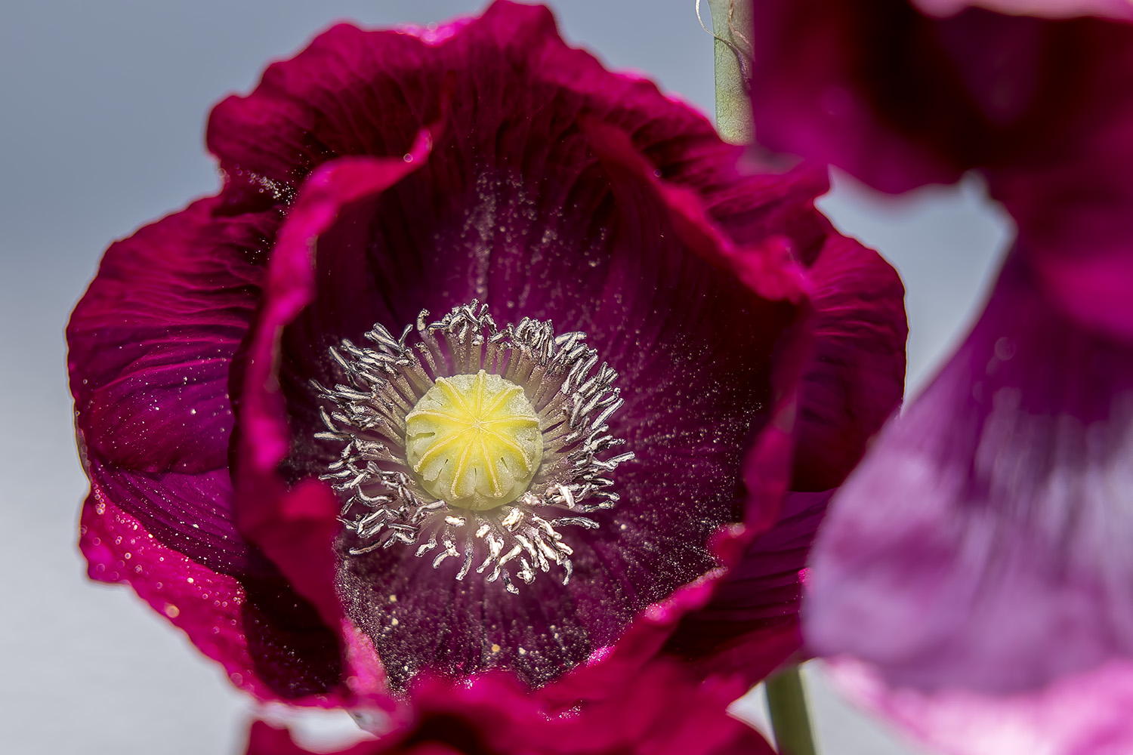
**Do you know how wide the ring of stamens at (452, 426) is?
a) 1.1 cm b) 3.7 cm c) 1.7 cm d) 2.5 cm**
b) 3.7 cm

**Not the length, the width: how wide is the yellow seed pod at (473, 440)?
a) 1.7 cm b) 2.8 cm**
a) 1.7 cm

**If I drew a straight line from the yellow seed pod at (473, 440) to the ring of stamens at (452, 426), how long would it be? I need it in cm.**
0.5 cm.

**Need to know the nearer one: the ring of stamens at (452, 426) or the magenta petal at (165, 341).
a) the ring of stamens b) the magenta petal**
b) the magenta petal

